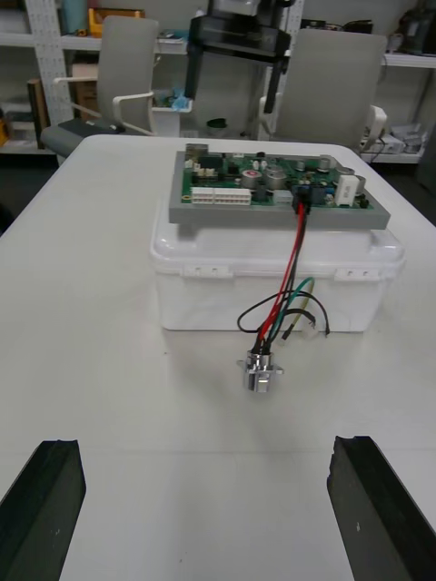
**What is the depth value of the socket located at (261, 372)?**
30.1 cm

**Depth-wise, which is further back, the point at (53, 50) or the plug located at (298, 201)?**
The point at (53, 50)

**From the camera's point of view, is the board located at (272, 181) more than 60 cm away?**
No

**Quick one: depth of the point at (117, 182)?**
74.6 cm

**From where the camera sits, does the point at (243, 268) lie nearer than the point at (213, 148)?**
Yes

**Tell me how far into the scene the point at (17, 379) sits, measured from the camera.**
33.6 cm

